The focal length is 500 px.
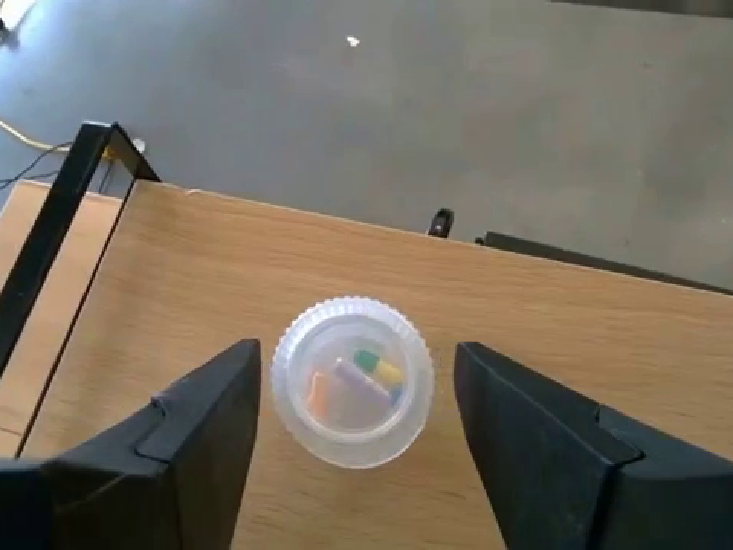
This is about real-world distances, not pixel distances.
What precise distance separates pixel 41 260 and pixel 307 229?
0.267 feet

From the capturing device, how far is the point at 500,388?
0.087 meters

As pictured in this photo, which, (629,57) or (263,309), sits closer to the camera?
(263,309)

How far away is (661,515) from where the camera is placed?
0.181 feet

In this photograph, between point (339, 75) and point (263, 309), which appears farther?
point (339, 75)

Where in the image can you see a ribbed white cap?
[351,379]

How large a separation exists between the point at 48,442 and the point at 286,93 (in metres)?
1.396

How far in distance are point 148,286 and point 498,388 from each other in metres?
0.124

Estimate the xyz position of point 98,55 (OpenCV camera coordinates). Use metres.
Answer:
(-0.843, -0.691, 1.483)

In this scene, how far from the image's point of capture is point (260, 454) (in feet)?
0.495

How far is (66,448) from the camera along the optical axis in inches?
5.79

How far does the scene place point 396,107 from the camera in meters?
1.380

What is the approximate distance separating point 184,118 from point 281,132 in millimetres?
298

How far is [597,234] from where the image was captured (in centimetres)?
121.0

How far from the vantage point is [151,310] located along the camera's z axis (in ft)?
0.526

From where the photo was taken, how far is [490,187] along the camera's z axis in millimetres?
1270

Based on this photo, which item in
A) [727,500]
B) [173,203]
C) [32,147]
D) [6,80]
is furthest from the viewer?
[6,80]

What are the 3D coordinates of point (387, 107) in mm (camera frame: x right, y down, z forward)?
(55, -462, 1381)

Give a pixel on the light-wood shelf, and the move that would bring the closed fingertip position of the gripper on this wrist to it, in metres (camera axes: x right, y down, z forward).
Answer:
(548, 330), offset (0.055, -0.003, 0.047)
